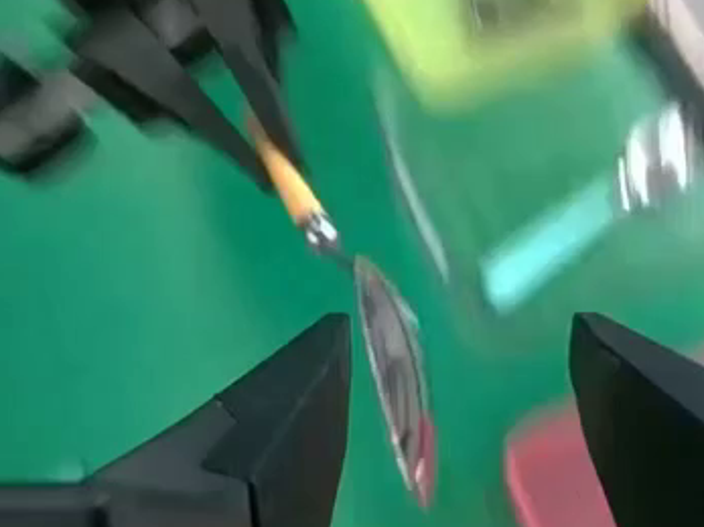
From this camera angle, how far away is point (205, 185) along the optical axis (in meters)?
0.475

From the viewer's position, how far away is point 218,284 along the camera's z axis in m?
0.450

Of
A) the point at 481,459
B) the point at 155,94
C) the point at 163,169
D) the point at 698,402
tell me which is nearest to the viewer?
the point at 698,402

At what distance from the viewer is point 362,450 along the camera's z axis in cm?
41.1

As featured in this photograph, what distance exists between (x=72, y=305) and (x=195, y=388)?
102 mm

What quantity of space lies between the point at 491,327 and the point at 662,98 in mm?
229

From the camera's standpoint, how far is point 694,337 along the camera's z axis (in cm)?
42.2

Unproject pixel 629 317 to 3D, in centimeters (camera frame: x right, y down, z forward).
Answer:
(18.7, 3.6, 42.9)

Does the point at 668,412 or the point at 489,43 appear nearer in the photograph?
the point at 668,412

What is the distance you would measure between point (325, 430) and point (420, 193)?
388mm

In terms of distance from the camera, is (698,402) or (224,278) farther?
(224,278)

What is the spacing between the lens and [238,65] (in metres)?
0.248

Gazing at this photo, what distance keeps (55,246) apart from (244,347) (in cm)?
15.0

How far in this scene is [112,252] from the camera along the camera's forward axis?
0.462 m

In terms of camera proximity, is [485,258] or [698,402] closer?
[698,402]

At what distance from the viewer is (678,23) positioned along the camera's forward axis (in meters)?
0.483

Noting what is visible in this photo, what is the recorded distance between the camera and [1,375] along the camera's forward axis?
0.437 meters

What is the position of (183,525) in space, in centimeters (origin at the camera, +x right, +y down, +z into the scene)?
(-1.1, 1.7, 4.4)

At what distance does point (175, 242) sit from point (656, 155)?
0.350 m

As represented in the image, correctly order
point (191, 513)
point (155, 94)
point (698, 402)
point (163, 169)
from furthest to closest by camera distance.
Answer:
point (163, 169)
point (155, 94)
point (698, 402)
point (191, 513)

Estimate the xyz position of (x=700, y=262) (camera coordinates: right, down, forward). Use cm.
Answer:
(24.4, 0.0, 43.9)

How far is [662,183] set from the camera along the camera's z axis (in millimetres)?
457

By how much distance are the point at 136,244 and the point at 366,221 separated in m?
0.156
